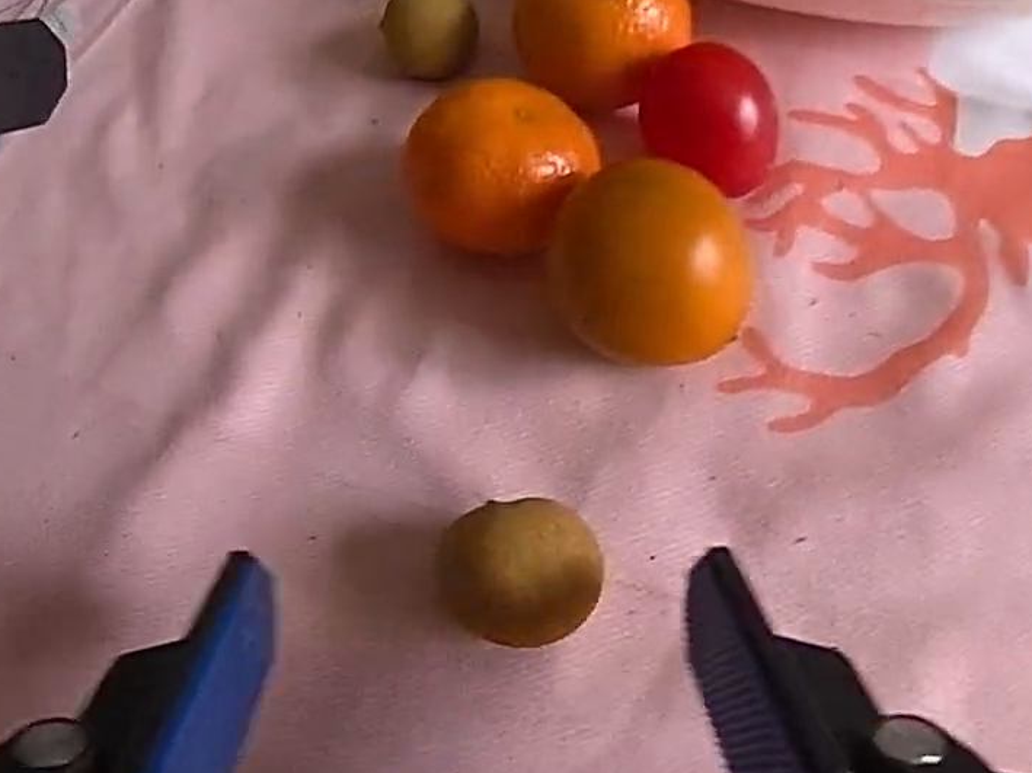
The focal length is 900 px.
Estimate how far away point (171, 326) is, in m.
0.188
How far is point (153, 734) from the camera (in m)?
0.079
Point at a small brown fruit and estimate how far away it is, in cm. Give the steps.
Location: (430, 28)
Opposite edges: (381, 43), (478, 21)
Span in pixels = sqrt((478 - 381)^2 + (43 - 21)^2) = 99 px
Physical span: about 2.4 cm
Distance = focal length * physical span / span in pixels = 900 * 2.4 / 99 = 21.8 cm
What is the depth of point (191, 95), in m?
0.231
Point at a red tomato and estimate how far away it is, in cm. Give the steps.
Location: (709, 117)
Opposite edges: (637, 71), (778, 148)
Span in pixels = sqrt((778 - 637)^2 + (148 - 71)^2) = 161 px
Physical span: about 3.3 cm
Distance = focal length * physical span / span in pixels = 900 * 3.3 / 161 = 18.4 cm
